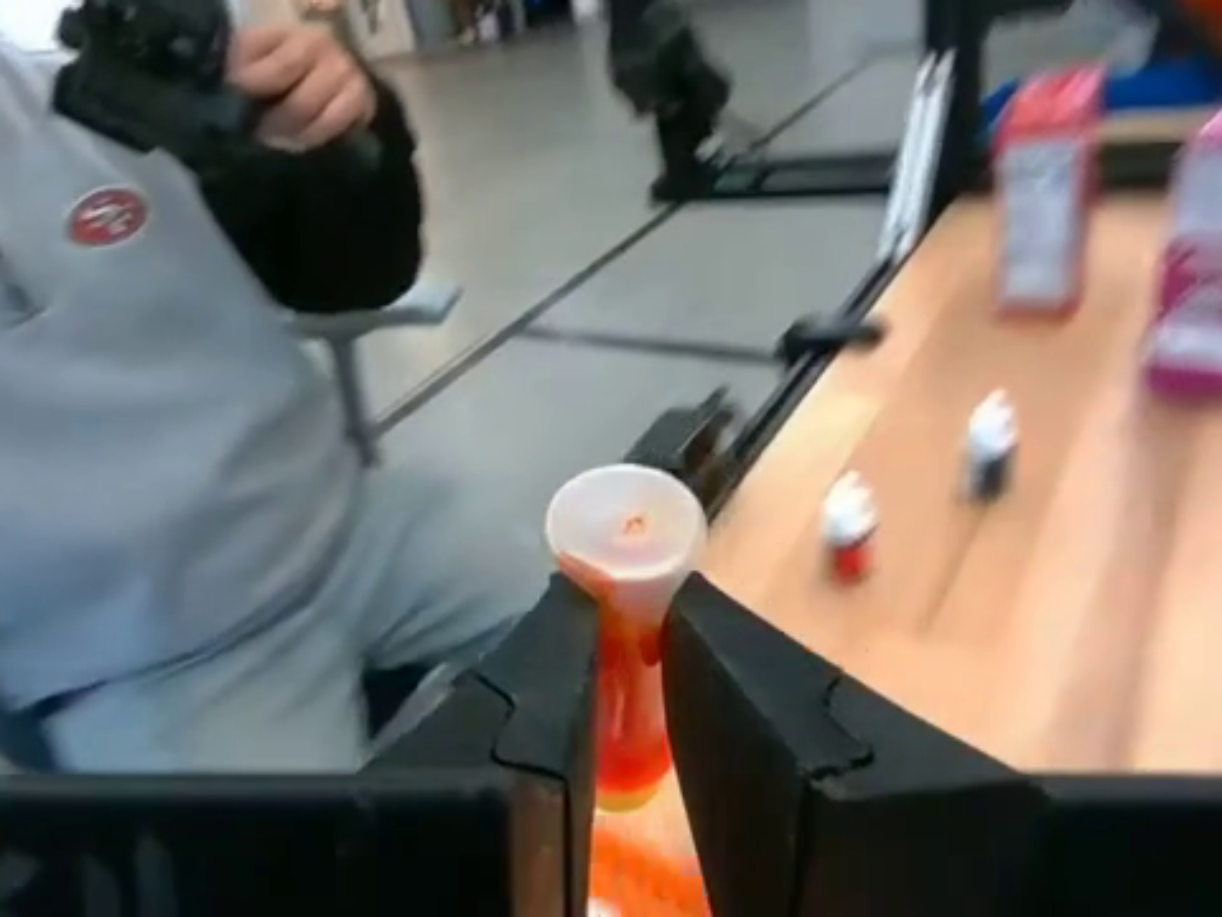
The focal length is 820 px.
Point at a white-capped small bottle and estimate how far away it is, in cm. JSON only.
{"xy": [994, 434], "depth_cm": 36.0}
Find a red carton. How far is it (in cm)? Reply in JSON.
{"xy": [1057, 105], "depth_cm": 42.8}
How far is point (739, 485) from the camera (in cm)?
43.0
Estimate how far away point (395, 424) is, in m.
2.40
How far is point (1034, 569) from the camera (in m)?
0.34
